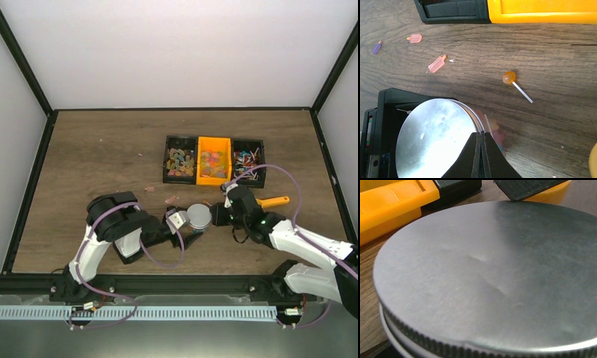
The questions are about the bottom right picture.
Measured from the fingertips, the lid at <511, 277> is 4.9 cm away.
